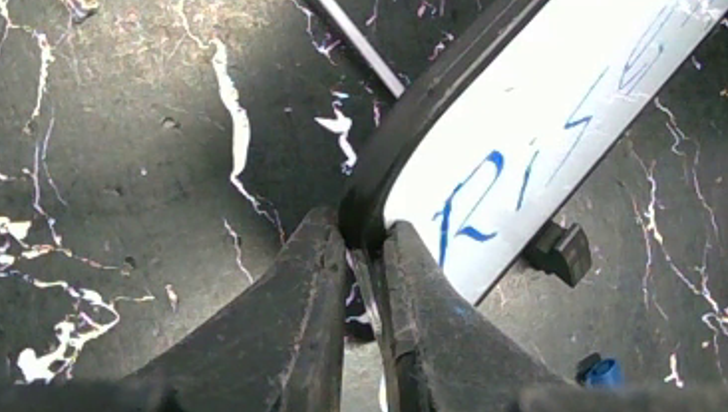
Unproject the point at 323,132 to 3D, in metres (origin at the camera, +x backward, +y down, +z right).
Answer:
(-0.319, -0.028, -0.015)

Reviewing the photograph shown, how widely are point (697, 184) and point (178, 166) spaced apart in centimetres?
22.4

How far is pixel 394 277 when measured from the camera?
4.42 inches

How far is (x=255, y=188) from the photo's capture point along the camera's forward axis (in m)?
0.312

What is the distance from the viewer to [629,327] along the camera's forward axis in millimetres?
369

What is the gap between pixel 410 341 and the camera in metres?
0.090

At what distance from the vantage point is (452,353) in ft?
0.284

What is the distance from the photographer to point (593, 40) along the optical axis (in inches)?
6.74

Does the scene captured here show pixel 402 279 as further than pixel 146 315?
No

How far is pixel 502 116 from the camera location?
0.505 ft

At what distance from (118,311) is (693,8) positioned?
0.209 m

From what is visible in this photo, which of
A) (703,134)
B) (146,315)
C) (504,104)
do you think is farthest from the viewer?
(703,134)

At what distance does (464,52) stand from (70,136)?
20.3 centimetres

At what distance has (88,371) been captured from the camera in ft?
0.978

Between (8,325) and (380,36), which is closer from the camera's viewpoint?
(8,325)

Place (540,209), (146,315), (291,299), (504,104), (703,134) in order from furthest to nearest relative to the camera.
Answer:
(703,134) → (146,315) → (540,209) → (504,104) → (291,299)

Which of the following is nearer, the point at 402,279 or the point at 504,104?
the point at 402,279

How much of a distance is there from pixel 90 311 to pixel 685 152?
0.252 meters

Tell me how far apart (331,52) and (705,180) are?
17.9cm

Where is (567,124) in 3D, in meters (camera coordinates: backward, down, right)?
(-0.214, -0.021, 0.051)

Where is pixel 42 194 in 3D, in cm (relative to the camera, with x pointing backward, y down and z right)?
(-28.8, -0.4, -10.7)

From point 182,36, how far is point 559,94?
0.534ft

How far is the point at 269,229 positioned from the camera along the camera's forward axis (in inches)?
12.40
